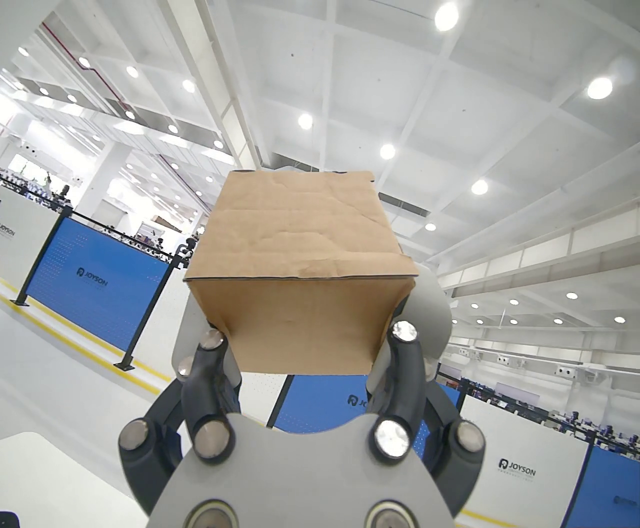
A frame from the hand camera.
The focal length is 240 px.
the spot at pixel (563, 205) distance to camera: 2.48 metres
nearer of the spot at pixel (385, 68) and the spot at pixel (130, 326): the spot at pixel (130, 326)
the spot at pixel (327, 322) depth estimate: 0.10 metres
